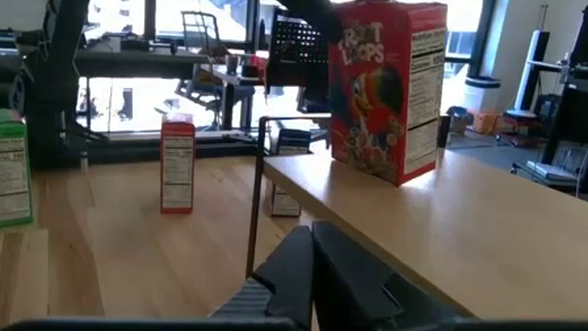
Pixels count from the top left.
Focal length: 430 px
Question: How far back from the lens is the shelf @ (475, 235) (mm)?
Answer: 243 mm

Question: How far from the camera would you say the spot at (486, 247) is (mm)?
Answer: 230 mm

Question: how far away is the spot at (379, 7) from the camera in this shot
Report lengths in mm.
Answer: 284 mm

Question: I'm trying to tell which is farther from the camera, the spot at (95, 180) or the spot at (155, 66).
Answer: The spot at (155, 66)

Question: Depth of the spot at (169, 49) from the viewer (mm)?
Answer: 1191 mm

